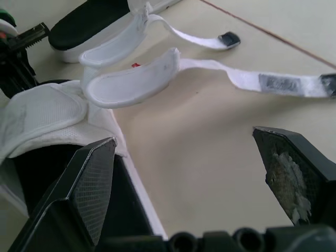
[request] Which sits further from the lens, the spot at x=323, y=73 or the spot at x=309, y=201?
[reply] the spot at x=323, y=73
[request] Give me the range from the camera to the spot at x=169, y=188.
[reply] 148mm
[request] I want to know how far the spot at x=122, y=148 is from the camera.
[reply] 173mm
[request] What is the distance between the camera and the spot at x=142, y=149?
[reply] 170mm
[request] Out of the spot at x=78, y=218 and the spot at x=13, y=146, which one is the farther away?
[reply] the spot at x=13, y=146
